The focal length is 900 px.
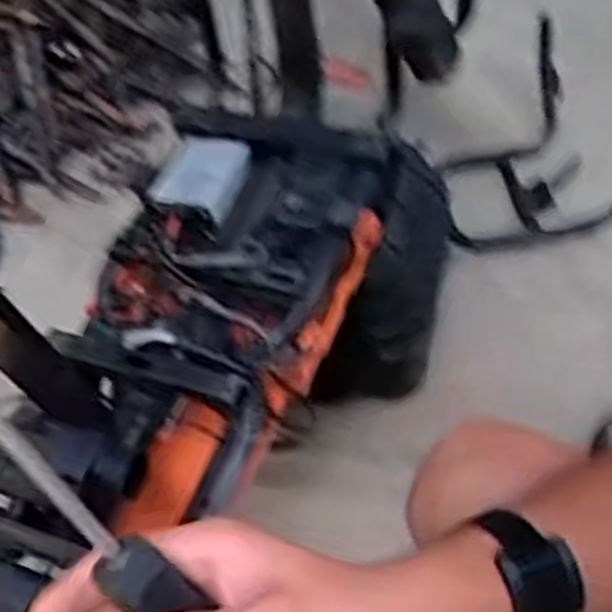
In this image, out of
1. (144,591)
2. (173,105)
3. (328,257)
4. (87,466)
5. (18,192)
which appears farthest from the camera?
(173,105)

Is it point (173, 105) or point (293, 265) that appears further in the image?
point (173, 105)

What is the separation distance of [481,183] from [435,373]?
32.6 centimetres

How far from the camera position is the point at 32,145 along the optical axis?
4.280 feet

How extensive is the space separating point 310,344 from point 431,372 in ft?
1.029

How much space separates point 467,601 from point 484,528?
0.036m

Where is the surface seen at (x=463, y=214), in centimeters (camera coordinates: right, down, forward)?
(21.0, -12.1, 120.1)

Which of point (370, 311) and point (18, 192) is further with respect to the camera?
point (18, 192)

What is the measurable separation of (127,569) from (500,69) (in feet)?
3.829

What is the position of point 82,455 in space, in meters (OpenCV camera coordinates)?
(-0.168, 0.112, 0.675)

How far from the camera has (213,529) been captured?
33.9 centimetres

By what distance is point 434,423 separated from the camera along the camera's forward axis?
1.033 meters

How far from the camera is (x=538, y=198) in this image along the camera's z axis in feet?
4.129

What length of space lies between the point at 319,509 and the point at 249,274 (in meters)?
0.319

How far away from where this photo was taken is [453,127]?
129.1cm

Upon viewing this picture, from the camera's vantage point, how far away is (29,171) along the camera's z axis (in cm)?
130.3

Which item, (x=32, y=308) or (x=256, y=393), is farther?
(x=32, y=308)

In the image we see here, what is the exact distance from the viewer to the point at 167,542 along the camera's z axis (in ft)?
1.099

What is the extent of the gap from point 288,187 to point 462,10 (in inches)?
32.30

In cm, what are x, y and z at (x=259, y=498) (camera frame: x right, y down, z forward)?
(-5.2, 21.1, 98.3)

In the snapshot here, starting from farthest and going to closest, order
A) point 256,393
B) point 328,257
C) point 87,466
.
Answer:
point 328,257 > point 256,393 > point 87,466

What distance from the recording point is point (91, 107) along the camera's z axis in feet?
4.537

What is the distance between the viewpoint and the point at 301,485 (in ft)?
3.264
